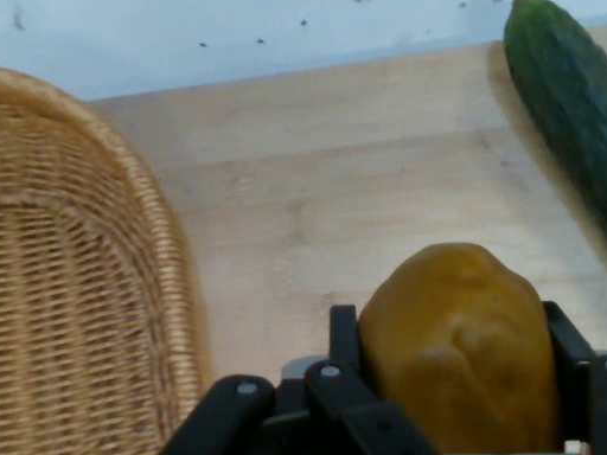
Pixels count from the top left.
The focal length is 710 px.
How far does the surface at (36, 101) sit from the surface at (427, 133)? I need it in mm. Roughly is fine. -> 191 mm.
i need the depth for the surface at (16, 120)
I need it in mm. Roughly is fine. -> 372 mm.
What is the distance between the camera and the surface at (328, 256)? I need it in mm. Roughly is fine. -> 343 mm.
